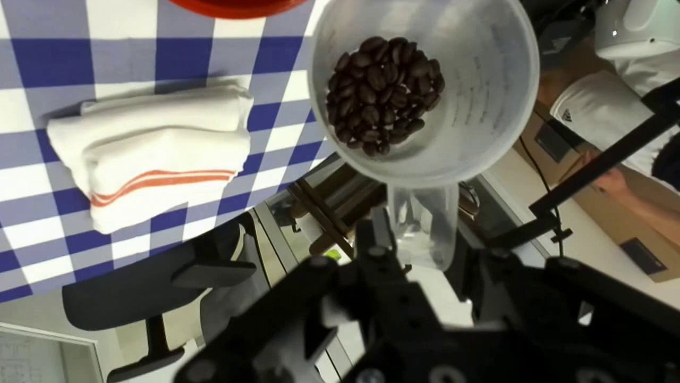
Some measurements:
Find the difference in distance from the camera, the spot at (293,63) versus the spot at (500,57).
Answer:
approximately 20.5 centimeters
Find the distance between the spot at (246,362) and the camera.
Answer:
approximately 8.4 centimeters
Give the 3D distance separating the spot at (400,302) and the spot at (293,63).
Answer:
approximately 30.8 centimeters
Of the spot at (400,302) and the spot at (28,41), which one is farther from the camera?
Answer:
the spot at (28,41)
Depth estimate for the spot at (380,278), please.
Answer:
approximately 11.3 centimeters
How far from the camera would you say the spot at (467,367) is?
Answer:
approximately 7.8 centimeters
